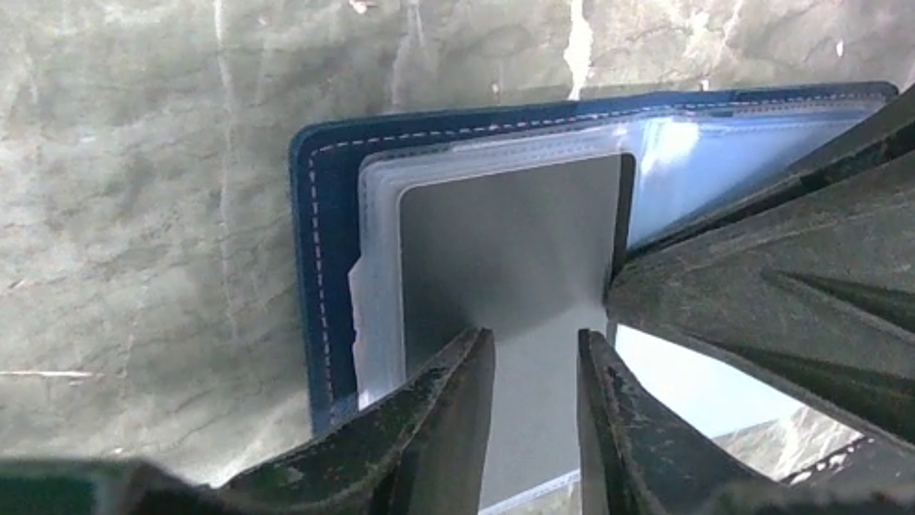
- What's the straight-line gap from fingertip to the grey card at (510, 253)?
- Roughly 0.9 in.
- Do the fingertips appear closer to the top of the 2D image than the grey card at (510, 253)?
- No.
